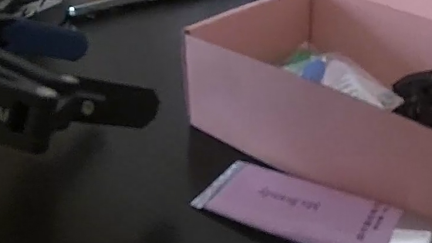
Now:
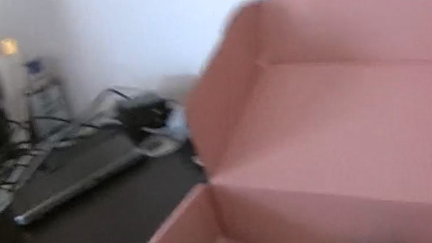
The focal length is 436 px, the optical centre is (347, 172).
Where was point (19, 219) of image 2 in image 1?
[70, 9]
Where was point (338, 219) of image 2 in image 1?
out of view
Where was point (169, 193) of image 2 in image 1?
hidden
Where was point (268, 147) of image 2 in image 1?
out of view
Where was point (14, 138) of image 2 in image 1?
out of view
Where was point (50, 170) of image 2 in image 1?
out of view
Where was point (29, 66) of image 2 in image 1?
out of view
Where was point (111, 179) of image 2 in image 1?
out of view
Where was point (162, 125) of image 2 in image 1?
out of view
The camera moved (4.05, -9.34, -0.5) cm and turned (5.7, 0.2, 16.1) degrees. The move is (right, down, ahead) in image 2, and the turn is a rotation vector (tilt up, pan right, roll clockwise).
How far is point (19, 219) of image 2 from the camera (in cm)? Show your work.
Same point in image 1: (70, 9)
Lens distortion: too large to triangulate
Depth: about 35.7 cm
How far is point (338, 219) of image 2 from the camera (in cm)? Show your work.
Same point in image 1: out of view, so can't triangulate
Depth: about 27.4 cm
